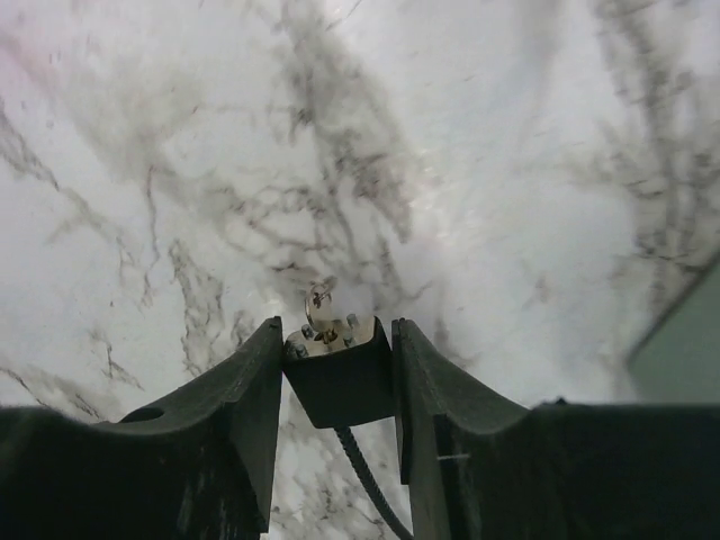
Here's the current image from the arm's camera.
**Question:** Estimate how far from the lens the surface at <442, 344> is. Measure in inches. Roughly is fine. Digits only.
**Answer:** 8

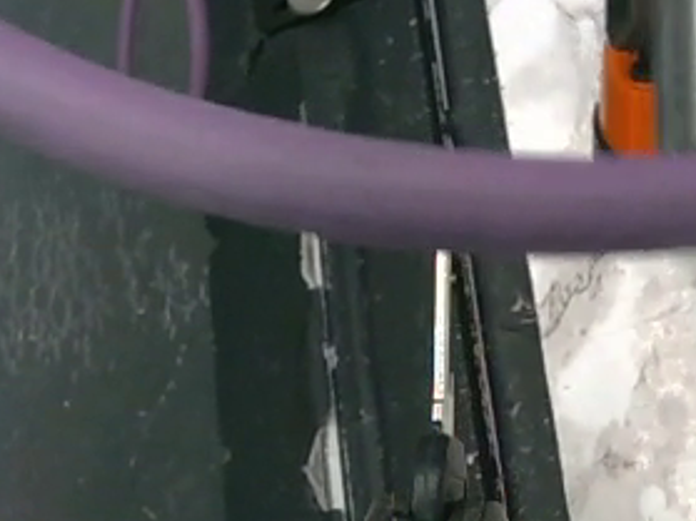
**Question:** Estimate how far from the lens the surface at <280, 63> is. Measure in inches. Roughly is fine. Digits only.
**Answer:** 19

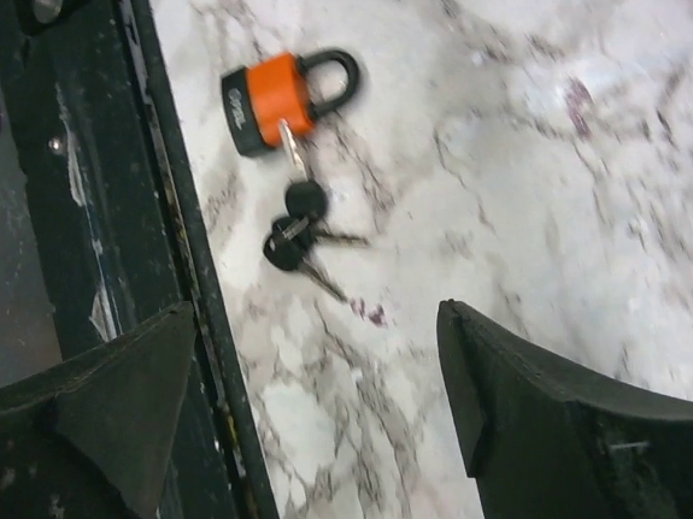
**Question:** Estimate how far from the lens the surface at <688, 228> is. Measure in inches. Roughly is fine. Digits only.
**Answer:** 7

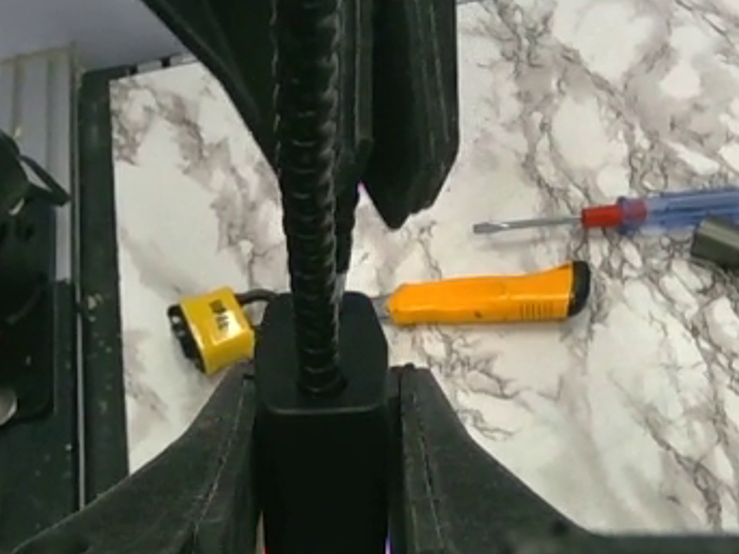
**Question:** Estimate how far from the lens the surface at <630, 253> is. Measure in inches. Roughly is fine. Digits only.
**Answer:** 22

